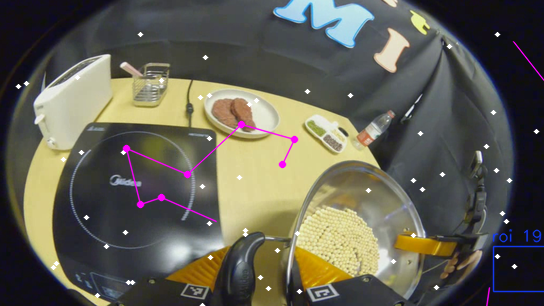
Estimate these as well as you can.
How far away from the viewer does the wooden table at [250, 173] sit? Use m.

0.306 metres.

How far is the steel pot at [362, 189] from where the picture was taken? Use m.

0.231 metres.

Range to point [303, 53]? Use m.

0.363 metres.

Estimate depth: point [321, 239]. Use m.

0.186 metres.

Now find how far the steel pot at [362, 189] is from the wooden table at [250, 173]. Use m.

0.196 metres.

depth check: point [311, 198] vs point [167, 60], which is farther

Point [167, 60].

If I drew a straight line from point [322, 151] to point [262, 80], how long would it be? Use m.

0.272 metres.

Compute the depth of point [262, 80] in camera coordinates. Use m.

0.427 metres.

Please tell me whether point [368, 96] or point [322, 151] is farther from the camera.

Point [368, 96].

